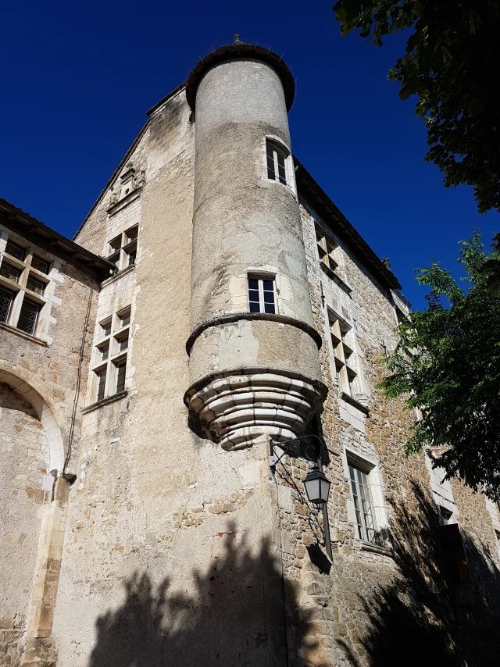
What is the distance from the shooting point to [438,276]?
10883 mm

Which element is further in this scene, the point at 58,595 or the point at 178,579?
the point at 58,595

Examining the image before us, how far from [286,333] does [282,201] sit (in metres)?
2.93

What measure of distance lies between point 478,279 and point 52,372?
27.5 feet

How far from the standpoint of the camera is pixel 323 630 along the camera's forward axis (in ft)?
21.5

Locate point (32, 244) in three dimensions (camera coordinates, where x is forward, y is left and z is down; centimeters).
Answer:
(1152, 466, -190)

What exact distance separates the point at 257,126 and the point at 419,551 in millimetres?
9155

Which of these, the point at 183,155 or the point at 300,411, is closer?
the point at 300,411

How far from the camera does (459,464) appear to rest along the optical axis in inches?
359

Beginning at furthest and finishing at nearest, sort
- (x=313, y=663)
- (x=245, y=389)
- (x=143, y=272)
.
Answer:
(x=143, y=272)
(x=245, y=389)
(x=313, y=663)

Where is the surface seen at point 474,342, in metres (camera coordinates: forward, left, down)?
(9.05, -3.78, 0.15)

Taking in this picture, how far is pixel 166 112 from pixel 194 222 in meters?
5.54

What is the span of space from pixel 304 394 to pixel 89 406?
4872mm

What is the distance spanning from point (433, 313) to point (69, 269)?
26.0ft

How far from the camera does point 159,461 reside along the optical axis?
860cm

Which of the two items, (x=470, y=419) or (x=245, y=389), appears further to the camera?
(x=470, y=419)

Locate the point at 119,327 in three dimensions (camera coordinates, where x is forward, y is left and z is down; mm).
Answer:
(11594, 2817, -126)

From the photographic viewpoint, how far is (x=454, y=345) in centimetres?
927

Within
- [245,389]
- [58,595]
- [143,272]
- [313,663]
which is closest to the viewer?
[313,663]

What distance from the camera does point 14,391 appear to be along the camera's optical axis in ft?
33.3

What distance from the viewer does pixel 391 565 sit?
375 inches

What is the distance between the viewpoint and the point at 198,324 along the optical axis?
335 inches

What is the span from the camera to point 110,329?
11.8 meters
